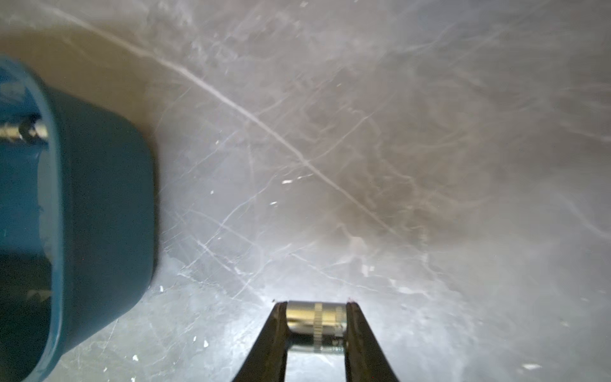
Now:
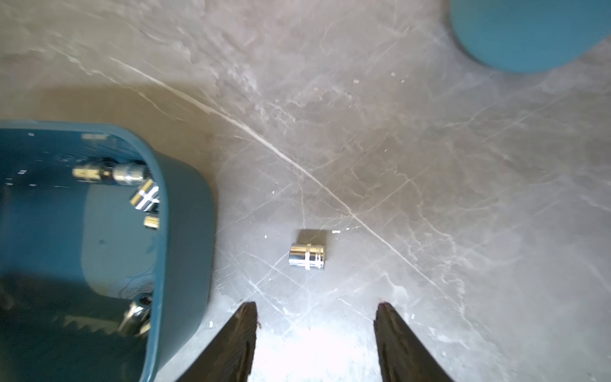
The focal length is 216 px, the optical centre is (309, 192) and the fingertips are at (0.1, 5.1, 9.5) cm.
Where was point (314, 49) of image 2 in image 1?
out of view
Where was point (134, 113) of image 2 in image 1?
[61, 64]
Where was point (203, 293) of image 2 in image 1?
[145, 255]
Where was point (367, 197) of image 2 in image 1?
[319, 140]
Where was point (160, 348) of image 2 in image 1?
[71, 306]
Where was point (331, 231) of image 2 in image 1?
[281, 182]
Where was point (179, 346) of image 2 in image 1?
[119, 312]
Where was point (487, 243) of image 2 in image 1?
[452, 183]
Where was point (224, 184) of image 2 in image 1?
[164, 137]
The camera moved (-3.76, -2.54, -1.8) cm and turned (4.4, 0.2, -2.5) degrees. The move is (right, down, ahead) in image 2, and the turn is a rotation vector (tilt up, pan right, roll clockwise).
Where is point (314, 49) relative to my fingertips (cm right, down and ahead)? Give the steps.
Same point in image 1: out of view, so can't triangulate
Estimated depth ≈ 18.3 cm
Right of the camera ≈ 0.4 cm
Down from the camera ≈ -11.3 cm
From the fingertips = (right, down, depth) − fingertips = (0.4, -11.3, 18.3) − (0.1, 5.1, 9.5) = (0.3, -16.4, 8.8) cm
If I closed now, would that point be between the fingertips? no
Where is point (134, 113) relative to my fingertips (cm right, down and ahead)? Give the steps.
Same point in image 1: (61, 64)
Lens distortion: small
With the camera's turn undone = (61, 64) rotated by (-4.4, -0.2, 2.5) degrees = (75, 75)
Disparity in x = 75 − 134 = -59 px
Pixels from centre = 75 − 309 = -234 px
Depth = (focal length × move right − pixels from centre × move ahead) / disparity = (216 × (-3.76) − (-234) × (-1.8)) / (-59) = (-812.16 − 421.2) / (-59) = -1233.36 / (-59) = 20.9 cm
Right of the camera ≈ -17.1 cm
Down from the camera ≈ -7.1 cm
From the fingertips = (right, down, depth) − fingertips = (-17.1, -7.1, 20.9) − (0.1, 5.1, 9.5) = (-17.2, -12.2, 11.4) cm
If I closed now, would that point be between the fingertips? no
